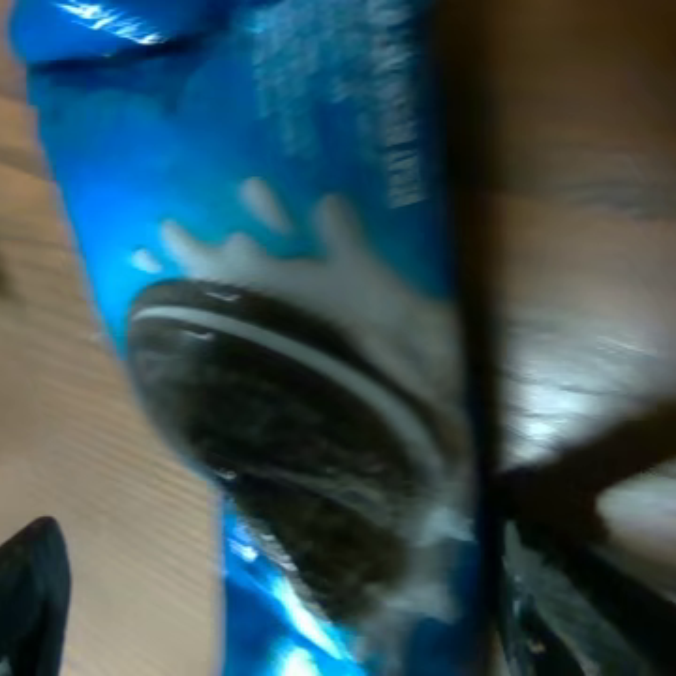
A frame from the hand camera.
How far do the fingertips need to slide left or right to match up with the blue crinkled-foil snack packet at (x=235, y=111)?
left by 0.3 centimeters
